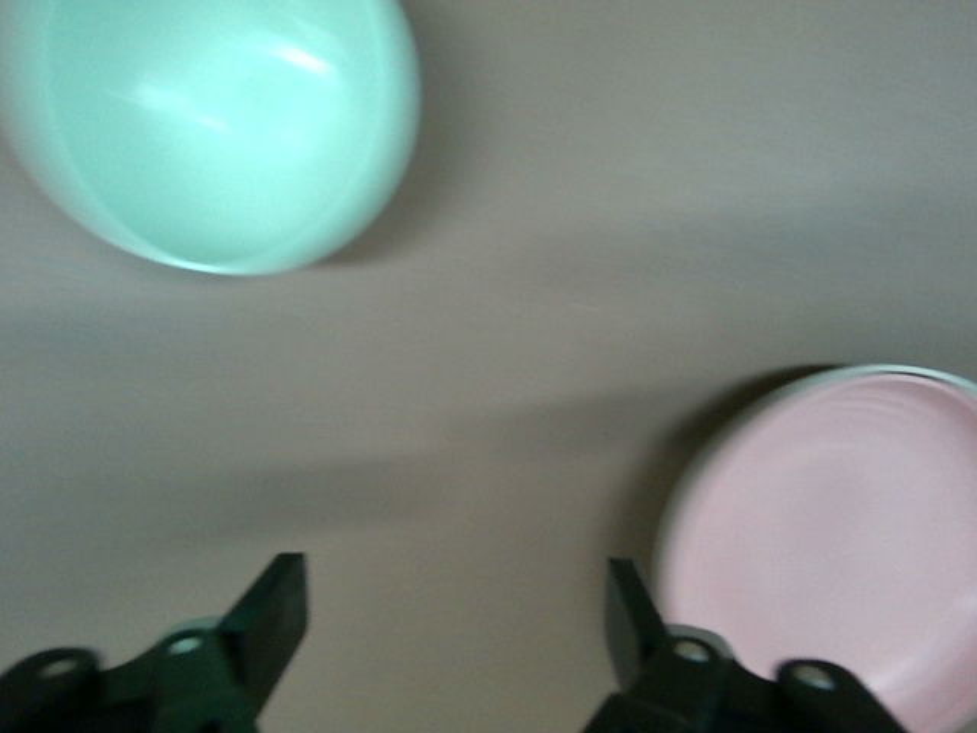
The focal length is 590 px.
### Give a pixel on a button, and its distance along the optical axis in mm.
No button in view, so I can't say.

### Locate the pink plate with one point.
(834, 533)

